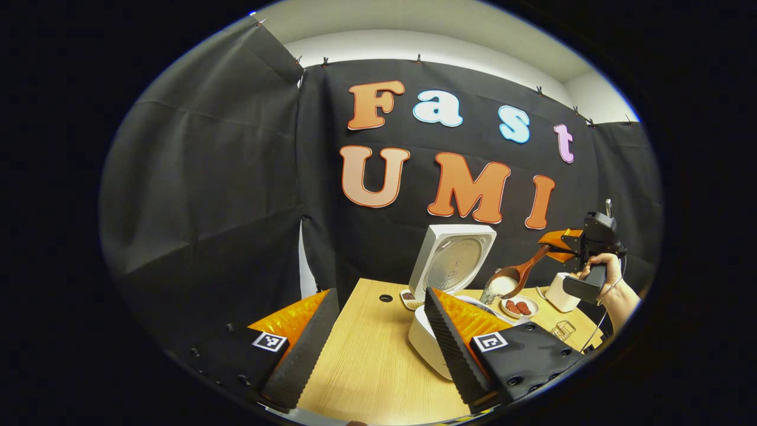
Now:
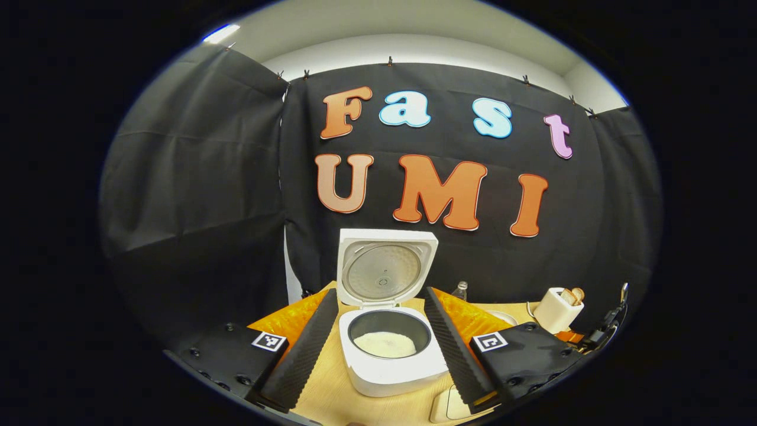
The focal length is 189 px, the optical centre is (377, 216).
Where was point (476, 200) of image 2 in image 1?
[501, 197]
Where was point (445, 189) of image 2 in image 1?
[475, 186]
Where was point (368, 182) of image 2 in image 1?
[402, 177]
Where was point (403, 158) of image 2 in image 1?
[439, 155]
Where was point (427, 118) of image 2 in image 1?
[459, 119]
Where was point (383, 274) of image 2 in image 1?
[454, 266]
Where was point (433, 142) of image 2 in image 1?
[465, 142]
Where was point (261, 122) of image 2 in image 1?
[279, 107]
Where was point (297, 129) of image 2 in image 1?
[315, 118]
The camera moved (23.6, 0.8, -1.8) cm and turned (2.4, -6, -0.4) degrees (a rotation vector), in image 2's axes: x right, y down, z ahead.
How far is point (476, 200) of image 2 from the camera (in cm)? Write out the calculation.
Same point in image 1: (501, 197)
Lens distortion: too large to triangulate
Depth by eye ~ 68.0 cm
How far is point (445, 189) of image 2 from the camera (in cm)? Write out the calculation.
Same point in image 1: (475, 186)
Lens distortion: too large to triangulate
Depth by eye ~ 71.1 cm
